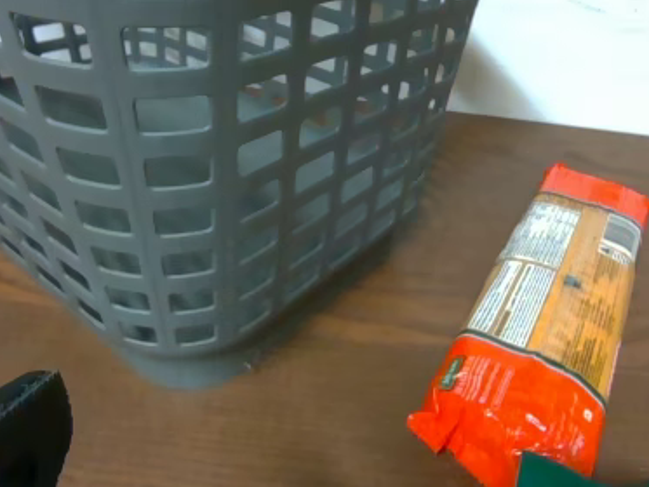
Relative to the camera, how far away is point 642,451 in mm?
278

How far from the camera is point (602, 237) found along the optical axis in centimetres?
37.2

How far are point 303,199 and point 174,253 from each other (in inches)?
2.50

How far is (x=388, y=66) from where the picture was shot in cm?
25.2

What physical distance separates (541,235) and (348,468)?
0.662ft

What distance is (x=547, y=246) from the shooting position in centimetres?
36.1

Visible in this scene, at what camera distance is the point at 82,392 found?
11.88 inches

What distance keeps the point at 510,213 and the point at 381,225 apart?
0.152 m

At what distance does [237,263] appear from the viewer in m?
0.238

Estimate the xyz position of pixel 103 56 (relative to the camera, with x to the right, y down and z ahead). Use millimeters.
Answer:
(-60, -52, 159)

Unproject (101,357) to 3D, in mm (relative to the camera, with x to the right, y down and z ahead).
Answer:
(-118, 61, 320)

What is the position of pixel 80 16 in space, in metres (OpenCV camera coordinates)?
(-0.063, -0.059, 0.151)

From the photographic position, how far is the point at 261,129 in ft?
0.665

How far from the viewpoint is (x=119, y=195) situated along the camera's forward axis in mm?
200

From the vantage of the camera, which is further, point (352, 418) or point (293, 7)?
point (352, 418)

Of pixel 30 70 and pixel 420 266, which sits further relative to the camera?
pixel 420 266

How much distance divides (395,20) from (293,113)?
6.5 cm

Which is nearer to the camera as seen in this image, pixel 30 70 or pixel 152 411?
pixel 30 70

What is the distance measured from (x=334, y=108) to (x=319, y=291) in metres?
0.151

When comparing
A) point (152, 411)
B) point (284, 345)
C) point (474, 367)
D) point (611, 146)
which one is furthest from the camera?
point (611, 146)

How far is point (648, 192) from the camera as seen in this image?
1.581 ft

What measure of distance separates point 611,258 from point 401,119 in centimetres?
18.0

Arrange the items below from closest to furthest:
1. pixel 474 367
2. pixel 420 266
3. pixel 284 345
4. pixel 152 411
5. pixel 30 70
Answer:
pixel 30 70 < pixel 474 367 < pixel 152 411 < pixel 284 345 < pixel 420 266
